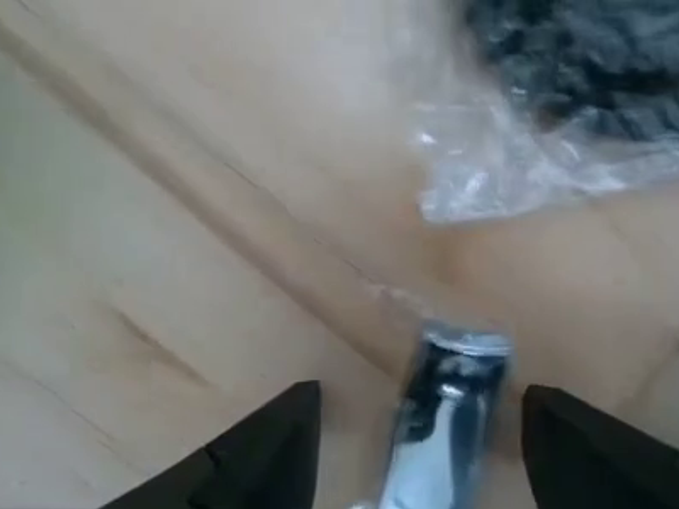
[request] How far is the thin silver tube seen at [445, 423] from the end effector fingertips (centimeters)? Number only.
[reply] 0.7
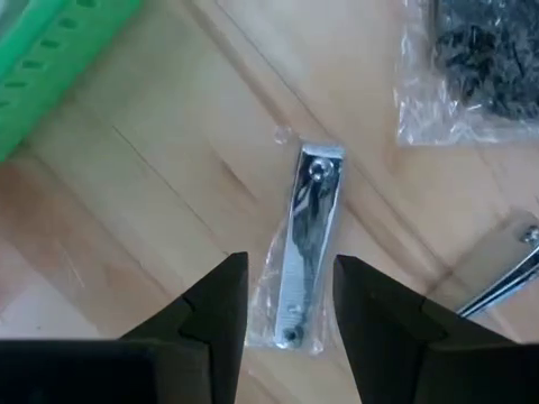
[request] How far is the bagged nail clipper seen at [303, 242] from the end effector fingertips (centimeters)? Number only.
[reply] 2.8
